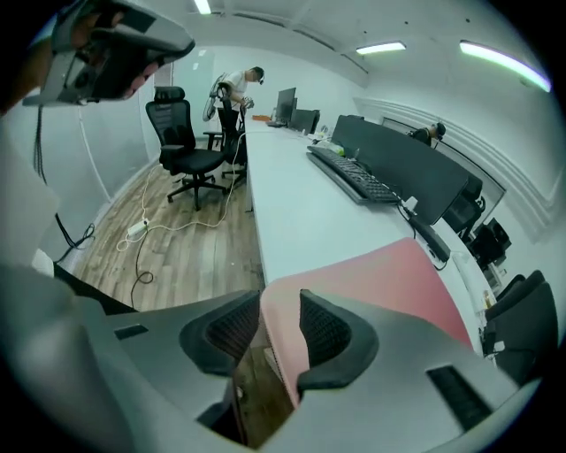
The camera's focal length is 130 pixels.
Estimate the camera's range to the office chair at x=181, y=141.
1014 millimetres
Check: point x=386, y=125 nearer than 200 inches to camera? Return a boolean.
True
